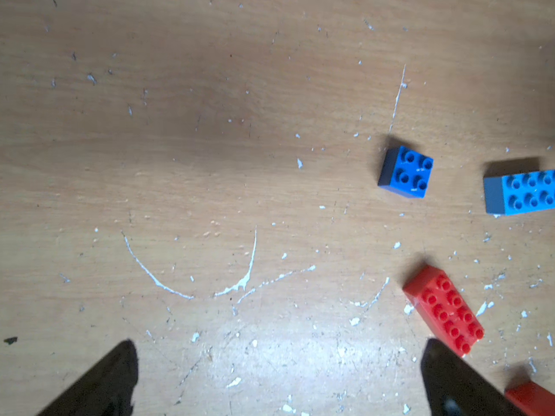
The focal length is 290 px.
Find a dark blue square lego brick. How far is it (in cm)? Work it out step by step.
Position in the image: (407, 167)
Edges: (398, 193), (414, 150)
Size in pixels = sqrt((414 - 398)^2 + (193 - 150)^2) = 46 px
True size: about 3.5 cm
Depth = focal length * true size / size in pixels = 290 * 3.5 / 46 = 22.1 cm
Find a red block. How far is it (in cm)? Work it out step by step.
Position in the image: (431, 292)
Edges: (427, 324), (462, 298)
Size in pixels = sqrt((462 - 427)^2 + (324 - 298)^2) = 44 px
True size: about 3.5 cm
Depth = focal length * true size / size in pixels = 290 * 3.5 / 44 = 23.1 cm
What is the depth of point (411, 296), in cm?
24.4
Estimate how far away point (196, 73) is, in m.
0.226
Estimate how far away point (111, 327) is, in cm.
21.4
